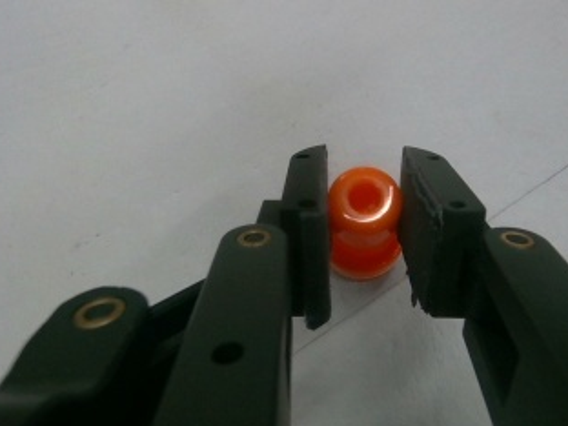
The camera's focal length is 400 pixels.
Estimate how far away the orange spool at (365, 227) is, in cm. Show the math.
Actual span ≈ 3.2 cm
Edges: (365, 168), (365, 279)
Span in the image = 279 - 168 = 111 px
Distance = focal length · actual span / span in the image = 400 · 3.2 / 111 = 11.5 cm
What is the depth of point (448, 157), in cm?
13.6
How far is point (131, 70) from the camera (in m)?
0.156
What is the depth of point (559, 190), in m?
0.130
